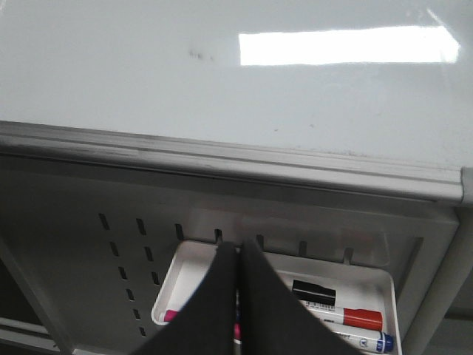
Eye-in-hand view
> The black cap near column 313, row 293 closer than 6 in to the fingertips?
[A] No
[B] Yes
A
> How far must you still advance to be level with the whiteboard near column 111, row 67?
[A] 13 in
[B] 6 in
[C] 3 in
B
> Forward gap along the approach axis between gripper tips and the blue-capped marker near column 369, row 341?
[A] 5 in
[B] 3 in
A
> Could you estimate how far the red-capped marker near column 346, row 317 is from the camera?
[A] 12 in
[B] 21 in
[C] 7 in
A
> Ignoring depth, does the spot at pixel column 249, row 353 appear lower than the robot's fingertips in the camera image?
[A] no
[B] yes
B
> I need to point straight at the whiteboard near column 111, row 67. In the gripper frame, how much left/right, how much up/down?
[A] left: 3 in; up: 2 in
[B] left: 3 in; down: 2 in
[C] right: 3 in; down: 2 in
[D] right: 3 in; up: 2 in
A
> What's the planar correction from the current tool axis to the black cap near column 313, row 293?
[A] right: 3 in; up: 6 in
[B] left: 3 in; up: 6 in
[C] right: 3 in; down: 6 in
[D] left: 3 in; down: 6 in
C
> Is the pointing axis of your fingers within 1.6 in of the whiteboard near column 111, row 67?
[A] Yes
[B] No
B
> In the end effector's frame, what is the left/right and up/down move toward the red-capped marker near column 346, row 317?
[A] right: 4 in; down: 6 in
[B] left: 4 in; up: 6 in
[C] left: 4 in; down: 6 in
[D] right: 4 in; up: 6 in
A
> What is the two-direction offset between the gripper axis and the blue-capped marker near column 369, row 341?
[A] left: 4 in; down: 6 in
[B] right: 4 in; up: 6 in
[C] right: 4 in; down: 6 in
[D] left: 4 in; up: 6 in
C
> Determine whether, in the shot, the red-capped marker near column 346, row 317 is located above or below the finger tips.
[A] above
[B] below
B
